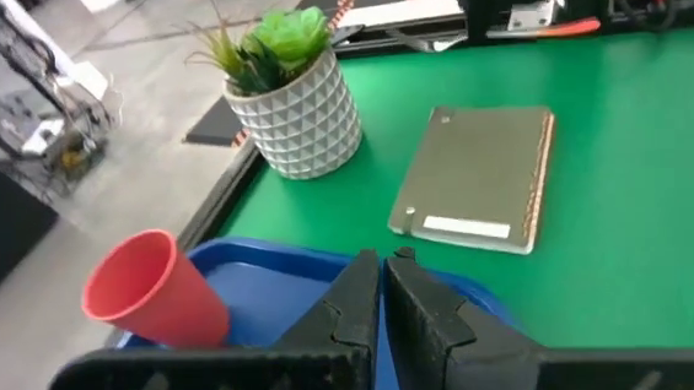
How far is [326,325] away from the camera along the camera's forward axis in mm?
64

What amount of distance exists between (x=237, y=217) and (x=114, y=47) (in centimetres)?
486.3

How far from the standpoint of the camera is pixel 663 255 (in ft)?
0.964

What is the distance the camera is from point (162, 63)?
3578 millimetres

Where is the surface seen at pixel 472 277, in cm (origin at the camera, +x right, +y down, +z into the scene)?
(10.5, 6.9, 33.2)

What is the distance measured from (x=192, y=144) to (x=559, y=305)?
97.88 inches

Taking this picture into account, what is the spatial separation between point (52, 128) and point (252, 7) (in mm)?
1945

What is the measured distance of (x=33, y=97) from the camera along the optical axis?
130.35 inches

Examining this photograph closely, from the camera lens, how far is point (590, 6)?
1.545ft

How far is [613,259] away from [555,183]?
0.086 metres

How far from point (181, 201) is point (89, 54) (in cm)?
350.9

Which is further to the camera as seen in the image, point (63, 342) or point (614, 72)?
point (63, 342)

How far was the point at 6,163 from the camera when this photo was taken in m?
2.758

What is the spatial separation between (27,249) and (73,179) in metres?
0.609

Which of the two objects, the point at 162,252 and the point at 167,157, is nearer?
the point at 162,252

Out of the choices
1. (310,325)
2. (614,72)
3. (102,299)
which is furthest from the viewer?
(614,72)

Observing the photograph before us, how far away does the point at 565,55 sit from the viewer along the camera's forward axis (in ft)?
1.567

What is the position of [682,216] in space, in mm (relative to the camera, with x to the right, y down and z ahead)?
(261, 17, 308)

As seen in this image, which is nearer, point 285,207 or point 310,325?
point 310,325

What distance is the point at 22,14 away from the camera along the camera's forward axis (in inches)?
113.41

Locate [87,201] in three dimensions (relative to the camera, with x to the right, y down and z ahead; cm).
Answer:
(-160.4, 4.2, 242.9)

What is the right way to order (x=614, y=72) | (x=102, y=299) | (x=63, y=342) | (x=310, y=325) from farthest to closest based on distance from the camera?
(x=63, y=342)
(x=614, y=72)
(x=102, y=299)
(x=310, y=325)

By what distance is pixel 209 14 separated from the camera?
4.044 meters
